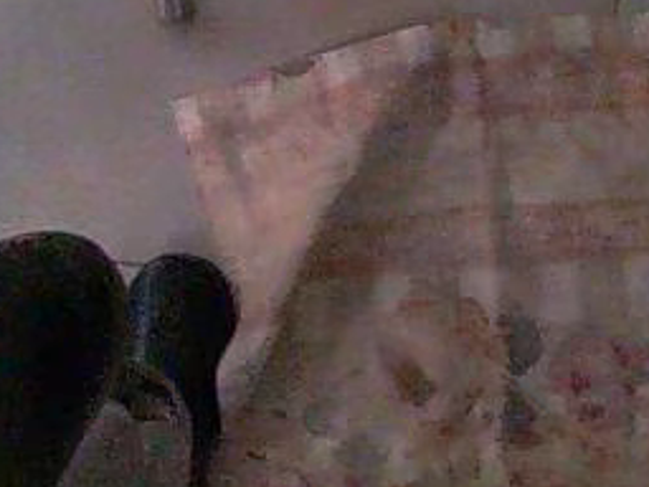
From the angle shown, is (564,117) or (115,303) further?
(564,117)

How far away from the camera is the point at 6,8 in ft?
2.074

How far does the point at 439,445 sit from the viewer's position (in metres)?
0.651

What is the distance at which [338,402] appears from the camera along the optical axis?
2.135ft

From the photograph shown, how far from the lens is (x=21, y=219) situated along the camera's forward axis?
0.644m

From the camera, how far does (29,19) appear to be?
63.3 cm

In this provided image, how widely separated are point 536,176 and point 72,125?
292 millimetres

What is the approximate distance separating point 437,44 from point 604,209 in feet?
0.490

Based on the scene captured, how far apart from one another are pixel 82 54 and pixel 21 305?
577 millimetres

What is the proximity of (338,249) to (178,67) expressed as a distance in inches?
5.97

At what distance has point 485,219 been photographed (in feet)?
2.099

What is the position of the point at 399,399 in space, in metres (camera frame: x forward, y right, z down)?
(0.650, 0.048, 0.097)

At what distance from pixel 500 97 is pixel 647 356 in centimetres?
18.9

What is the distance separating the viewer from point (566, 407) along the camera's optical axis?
647 millimetres

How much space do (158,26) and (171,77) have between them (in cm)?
3.3

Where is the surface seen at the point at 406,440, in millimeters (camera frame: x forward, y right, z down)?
(651, 52, 123)

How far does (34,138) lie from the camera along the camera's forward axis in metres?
0.640

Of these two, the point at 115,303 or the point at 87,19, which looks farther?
the point at 87,19

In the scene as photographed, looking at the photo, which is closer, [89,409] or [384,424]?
[89,409]

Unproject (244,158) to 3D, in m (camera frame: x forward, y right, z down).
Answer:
(0.640, -0.050, -0.054)

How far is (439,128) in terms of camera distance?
2.088 feet
